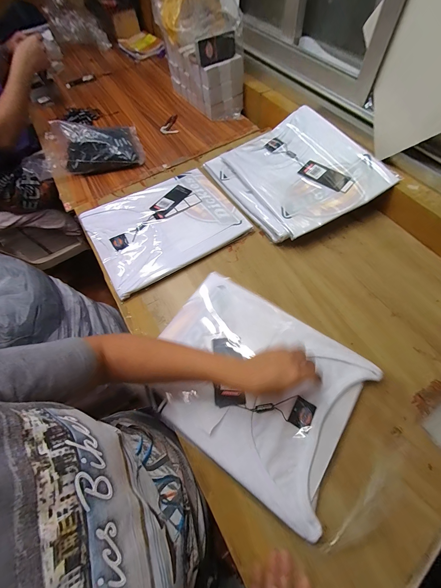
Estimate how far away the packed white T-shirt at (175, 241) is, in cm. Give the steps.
Edge pixels: (99, 258), (222, 193)
Real span ~ 32.5 cm
Apparent span = sqrt((222 - 99)**2 + (258 - 193)**2) = 139 px
Focal length ~ 250 px
Depth = focal length * real span / apparent span = 250 * 32.5 / 139 = 58.5 cm
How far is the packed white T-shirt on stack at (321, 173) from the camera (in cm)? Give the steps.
Edge pixels: (223, 154), (399, 179)
Real span ~ 41.9 cm
Apparent span = sqrt((399 - 223)**2 + (179 - 154)**2) = 178 px
Depth = focal length * real span / apparent span = 250 * 41.9 / 178 = 58.8 cm
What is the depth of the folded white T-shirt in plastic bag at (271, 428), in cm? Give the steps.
Edge pixels: (160, 334), (340, 440)
Real span ~ 34.0 cm
Apparent span = sqrt((340 - 160)**2 + (440 - 334)**2) = 209 px
Depth = focal length * real span / apparent span = 250 * 34.0 / 209 = 40.7 cm
